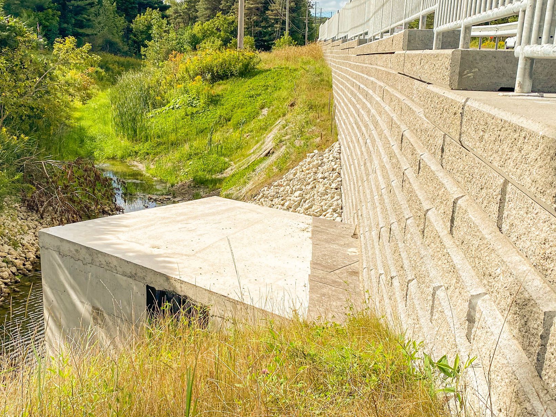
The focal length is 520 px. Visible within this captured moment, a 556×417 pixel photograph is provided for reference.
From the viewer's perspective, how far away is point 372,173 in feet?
17.9

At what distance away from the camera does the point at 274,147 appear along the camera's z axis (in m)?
14.2

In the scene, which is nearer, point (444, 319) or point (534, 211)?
point (534, 211)

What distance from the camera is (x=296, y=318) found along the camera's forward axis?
375 centimetres

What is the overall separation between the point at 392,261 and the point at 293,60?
20779mm

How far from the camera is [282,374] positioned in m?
2.60

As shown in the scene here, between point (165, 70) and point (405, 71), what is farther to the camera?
point (165, 70)

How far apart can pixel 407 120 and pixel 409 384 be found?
227 centimetres

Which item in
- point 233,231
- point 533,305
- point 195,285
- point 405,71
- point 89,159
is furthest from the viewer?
point 89,159

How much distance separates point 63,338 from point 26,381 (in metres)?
4.06

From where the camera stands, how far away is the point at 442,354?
2234mm

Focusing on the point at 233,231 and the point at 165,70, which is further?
the point at 165,70

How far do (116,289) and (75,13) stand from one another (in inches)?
1595

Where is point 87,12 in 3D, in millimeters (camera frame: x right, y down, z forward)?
(-15366, -15789, 41175)

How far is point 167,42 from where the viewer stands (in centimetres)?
3243

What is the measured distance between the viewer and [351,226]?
7.48m

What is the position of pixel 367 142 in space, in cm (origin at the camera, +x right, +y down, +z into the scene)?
(107, -79, 640)

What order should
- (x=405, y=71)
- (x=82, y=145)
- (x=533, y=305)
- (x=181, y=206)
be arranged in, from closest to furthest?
1. (x=533, y=305)
2. (x=405, y=71)
3. (x=181, y=206)
4. (x=82, y=145)

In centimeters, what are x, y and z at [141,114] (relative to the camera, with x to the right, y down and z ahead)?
(-587, -404, 2200)

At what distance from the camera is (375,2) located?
9294 mm

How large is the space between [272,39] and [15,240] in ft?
147

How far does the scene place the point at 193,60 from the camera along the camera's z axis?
74.7ft

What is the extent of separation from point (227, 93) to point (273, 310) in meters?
17.0
